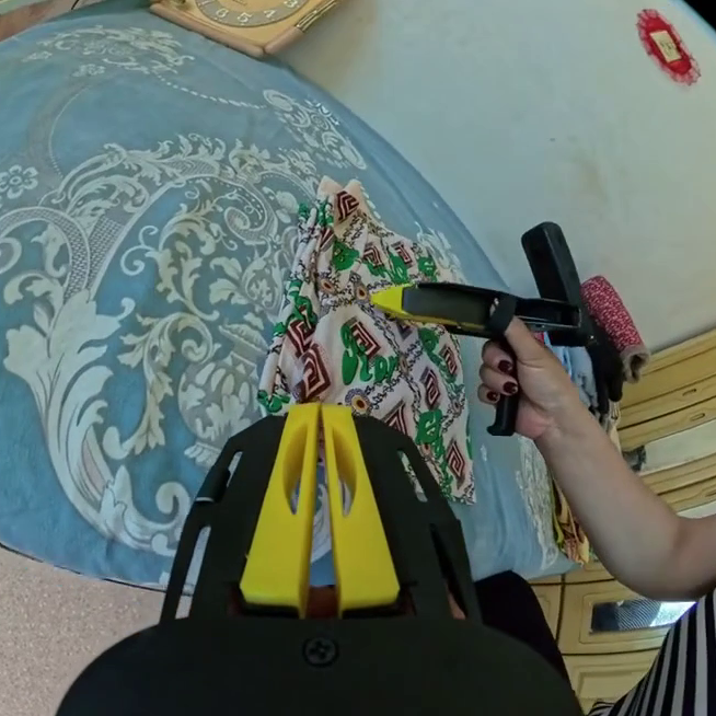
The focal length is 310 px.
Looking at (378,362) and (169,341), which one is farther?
(378,362)

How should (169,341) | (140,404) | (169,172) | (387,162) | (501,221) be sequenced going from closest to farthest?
1. (140,404)
2. (169,341)
3. (169,172)
4. (387,162)
5. (501,221)

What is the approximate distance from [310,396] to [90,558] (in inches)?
6.23

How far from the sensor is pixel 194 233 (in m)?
0.200

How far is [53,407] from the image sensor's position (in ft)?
0.315

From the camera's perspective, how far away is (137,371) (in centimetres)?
13.4

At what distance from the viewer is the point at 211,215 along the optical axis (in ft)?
0.728

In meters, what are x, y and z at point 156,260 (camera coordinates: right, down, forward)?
(-0.125, -0.069, 0.168)

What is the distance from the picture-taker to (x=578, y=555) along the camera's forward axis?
0.619m

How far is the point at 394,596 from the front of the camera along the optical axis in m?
0.054

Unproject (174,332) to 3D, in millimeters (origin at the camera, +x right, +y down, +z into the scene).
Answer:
(-105, -19, 160)

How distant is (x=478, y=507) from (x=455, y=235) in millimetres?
684

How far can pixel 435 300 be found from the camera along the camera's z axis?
233 mm

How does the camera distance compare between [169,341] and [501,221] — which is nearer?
[169,341]

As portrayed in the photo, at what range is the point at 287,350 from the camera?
0.667 ft

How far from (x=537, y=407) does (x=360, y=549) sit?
23.1cm

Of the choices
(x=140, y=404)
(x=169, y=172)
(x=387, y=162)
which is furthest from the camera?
(x=387, y=162)

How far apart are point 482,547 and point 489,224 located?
0.945m

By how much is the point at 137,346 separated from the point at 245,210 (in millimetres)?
172

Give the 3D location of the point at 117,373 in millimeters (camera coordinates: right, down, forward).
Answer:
(-120, 3, 126)

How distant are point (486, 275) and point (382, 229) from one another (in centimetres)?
59.8

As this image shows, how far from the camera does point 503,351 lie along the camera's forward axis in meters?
0.239
